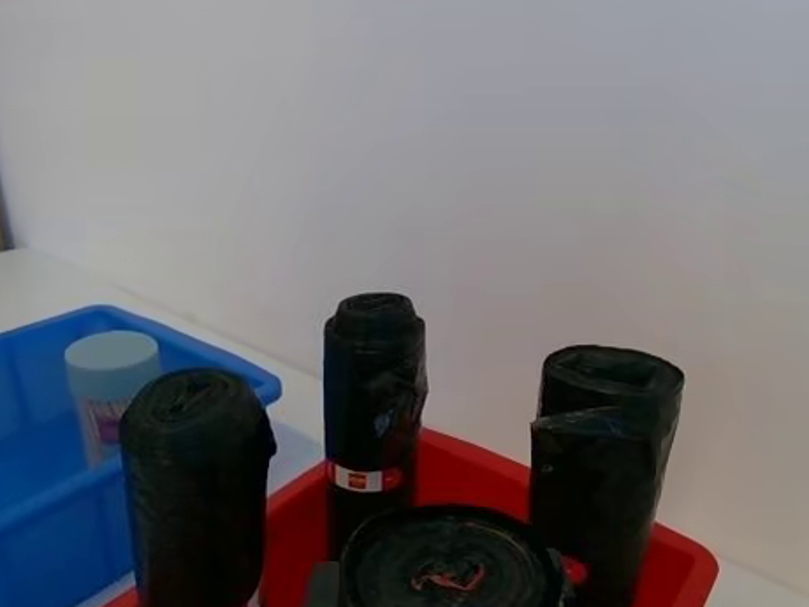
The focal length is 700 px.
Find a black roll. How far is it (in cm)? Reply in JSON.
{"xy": [199, 444], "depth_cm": 18.4}
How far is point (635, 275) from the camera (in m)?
0.373
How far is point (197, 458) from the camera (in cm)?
18.4
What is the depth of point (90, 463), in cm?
40.9
